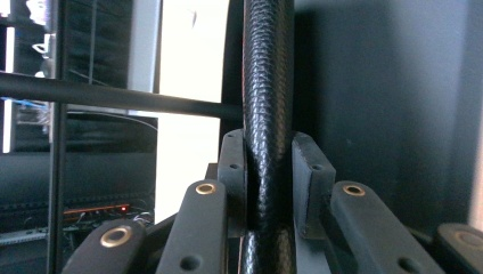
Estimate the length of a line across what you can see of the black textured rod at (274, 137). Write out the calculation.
True span ≈ 1.9 cm
Endpoints: (244, 137), (291, 137)
Span in pixels = 291 - 244 = 47 px
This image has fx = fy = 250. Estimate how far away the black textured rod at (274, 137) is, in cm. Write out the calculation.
Distance = focal length * true span / span in pixels = 250 * 1.9 / 47 = 10.1 cm
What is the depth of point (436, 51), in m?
0.116
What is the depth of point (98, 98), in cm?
13.6
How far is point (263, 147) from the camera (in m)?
0.095
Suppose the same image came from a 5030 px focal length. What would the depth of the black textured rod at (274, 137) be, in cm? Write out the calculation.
Distance = focal length * true span / span in pixels = 5030 * 1.9 / 47 = 203.3 cm
